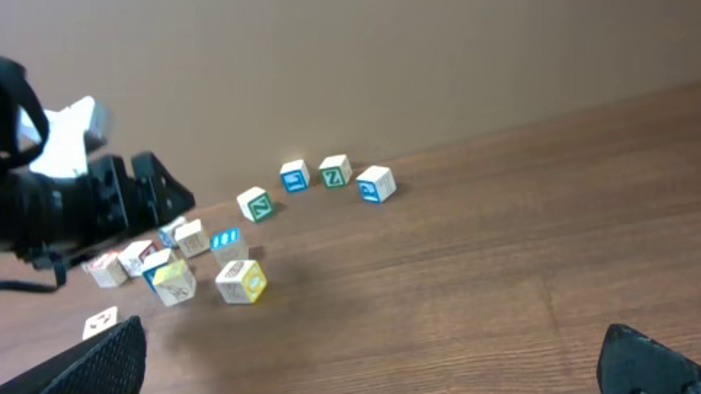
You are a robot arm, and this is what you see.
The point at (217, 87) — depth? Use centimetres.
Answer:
61.0 centimetres.
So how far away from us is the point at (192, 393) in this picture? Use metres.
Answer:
0.371 metres.
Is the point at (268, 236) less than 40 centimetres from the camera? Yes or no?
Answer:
No.
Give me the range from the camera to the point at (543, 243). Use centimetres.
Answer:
38.9 centimetres.
